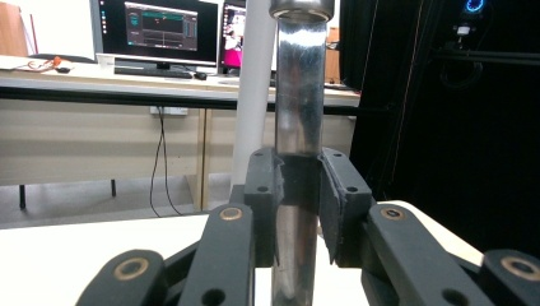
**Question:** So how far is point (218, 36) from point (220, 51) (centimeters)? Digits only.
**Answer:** 8.5

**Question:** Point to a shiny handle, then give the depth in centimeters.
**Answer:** (299, 128), 9.5 centimetres

